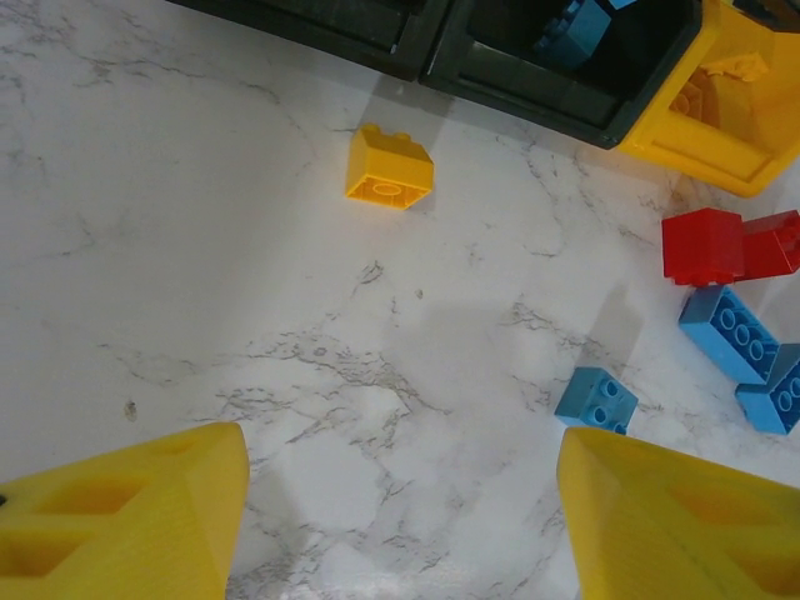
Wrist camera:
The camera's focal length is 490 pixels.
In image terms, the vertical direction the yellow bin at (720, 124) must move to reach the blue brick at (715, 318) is down.
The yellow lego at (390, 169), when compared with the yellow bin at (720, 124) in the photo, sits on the left.
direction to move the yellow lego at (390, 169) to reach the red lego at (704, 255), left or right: right
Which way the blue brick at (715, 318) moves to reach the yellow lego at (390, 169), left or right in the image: left.
